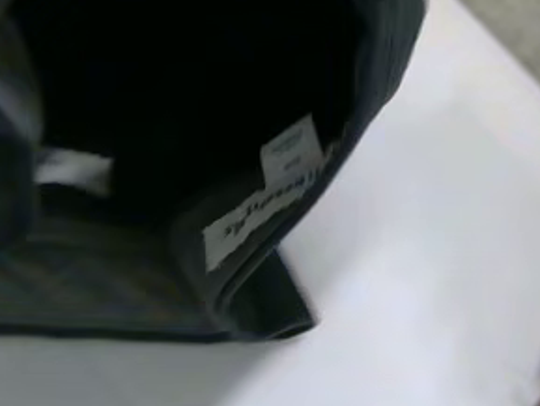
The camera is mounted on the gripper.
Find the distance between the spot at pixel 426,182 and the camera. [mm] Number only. 418
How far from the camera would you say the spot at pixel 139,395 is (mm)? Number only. 235
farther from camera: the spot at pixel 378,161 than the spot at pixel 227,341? Yes
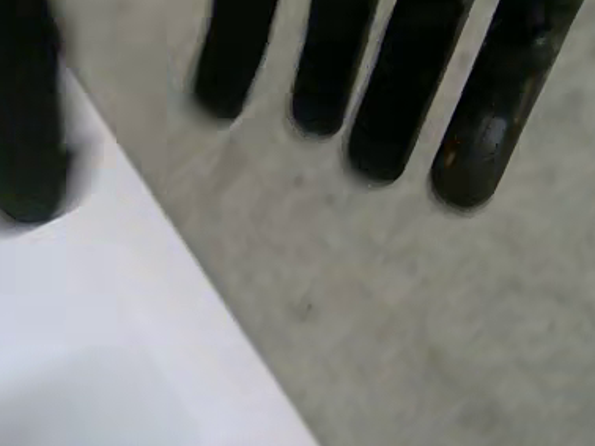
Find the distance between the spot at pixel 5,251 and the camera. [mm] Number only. 454
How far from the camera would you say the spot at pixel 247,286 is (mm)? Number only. 686
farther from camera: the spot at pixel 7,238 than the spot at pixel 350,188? No
